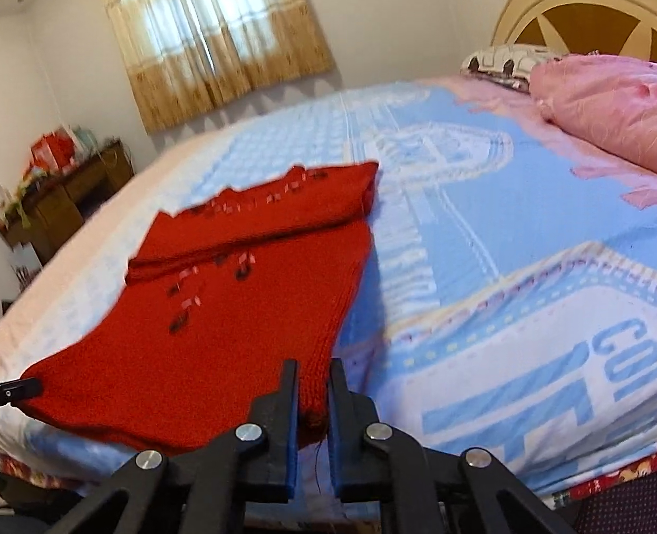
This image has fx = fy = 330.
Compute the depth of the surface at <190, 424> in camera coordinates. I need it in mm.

179 millimetres

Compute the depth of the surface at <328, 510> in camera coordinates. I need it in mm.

145 millimetres

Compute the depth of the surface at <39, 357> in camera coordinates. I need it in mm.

334 millimetres

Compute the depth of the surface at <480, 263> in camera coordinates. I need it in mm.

247 millimetres

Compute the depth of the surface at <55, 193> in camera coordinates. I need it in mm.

1494 millimetres

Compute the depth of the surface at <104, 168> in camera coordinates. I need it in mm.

1979 millimetres

